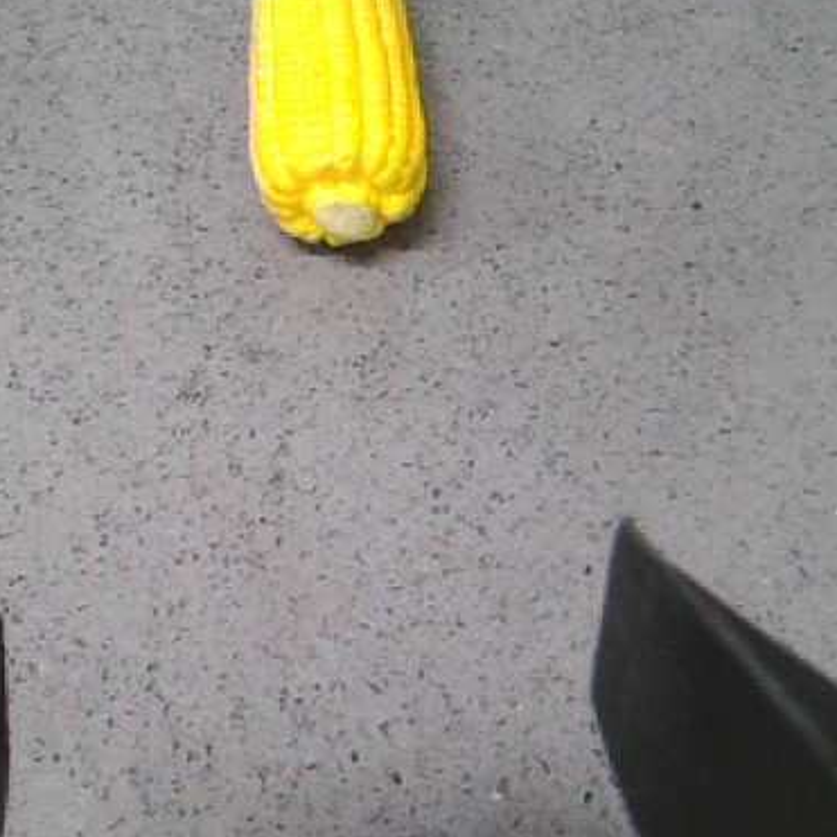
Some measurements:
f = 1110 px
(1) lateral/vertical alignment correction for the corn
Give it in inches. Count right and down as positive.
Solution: 0.5, -0.9
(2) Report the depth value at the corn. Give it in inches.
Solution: 12.2
